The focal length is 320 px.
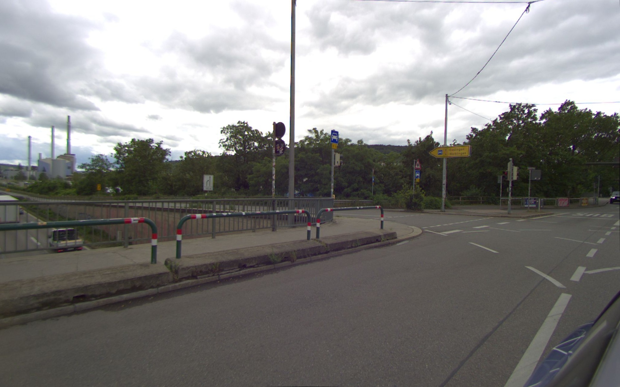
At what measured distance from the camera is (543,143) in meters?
38.7

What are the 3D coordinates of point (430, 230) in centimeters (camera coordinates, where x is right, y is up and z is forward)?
(462, -143, 1184)

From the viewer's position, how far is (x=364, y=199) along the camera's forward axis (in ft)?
105

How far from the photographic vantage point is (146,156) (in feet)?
206

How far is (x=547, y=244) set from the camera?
894 centimetres

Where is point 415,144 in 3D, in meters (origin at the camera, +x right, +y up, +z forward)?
(12.20, 4.87, 35.73)

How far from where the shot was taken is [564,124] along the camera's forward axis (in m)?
43.6

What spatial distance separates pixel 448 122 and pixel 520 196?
40.1 feet

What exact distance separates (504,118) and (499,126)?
154 centimetres

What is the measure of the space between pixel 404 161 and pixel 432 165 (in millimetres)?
3029

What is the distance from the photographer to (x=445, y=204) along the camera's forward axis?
3127cm

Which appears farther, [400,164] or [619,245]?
[400,164]

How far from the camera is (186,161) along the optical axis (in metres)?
55.1

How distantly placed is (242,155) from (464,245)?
42028mm

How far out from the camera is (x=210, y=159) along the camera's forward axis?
55293 millimetres

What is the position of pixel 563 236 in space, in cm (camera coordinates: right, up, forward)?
(837, -147, 1043)

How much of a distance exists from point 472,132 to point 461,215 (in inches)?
913

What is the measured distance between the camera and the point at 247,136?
1809 inches

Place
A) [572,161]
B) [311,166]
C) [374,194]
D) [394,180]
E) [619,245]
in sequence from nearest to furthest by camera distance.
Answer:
[619,245], [374,194], [394,180], [311,166], [572,161]

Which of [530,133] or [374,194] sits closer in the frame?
[374,194]

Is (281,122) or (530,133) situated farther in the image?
(530,133)

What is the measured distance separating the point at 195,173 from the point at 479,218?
4626 centimetres

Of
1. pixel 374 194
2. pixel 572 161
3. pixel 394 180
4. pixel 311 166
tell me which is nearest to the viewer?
pixel 374 194
